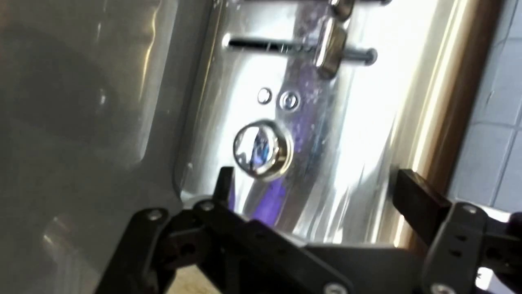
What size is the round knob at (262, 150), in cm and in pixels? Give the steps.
Physical size ≈ 4.2 cm
Edge pixels: (239, 130), (285, 169)
Size in the image = √((285 − 239)² + (169 − 130)²) = 60 px
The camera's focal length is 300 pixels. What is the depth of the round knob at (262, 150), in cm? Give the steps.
Distance = focal length × physical size ÷ size in the image = 300 × 4.2 ÷ 60 = 21.0 cm
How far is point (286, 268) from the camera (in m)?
0.077
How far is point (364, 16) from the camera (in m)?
0.178
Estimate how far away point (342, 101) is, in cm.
18.3
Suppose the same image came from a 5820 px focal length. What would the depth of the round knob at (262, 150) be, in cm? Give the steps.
Distance = focal length × physical size ÷ size in the image = 5820 × 4.2 ÷ 60 = 407.4 cm
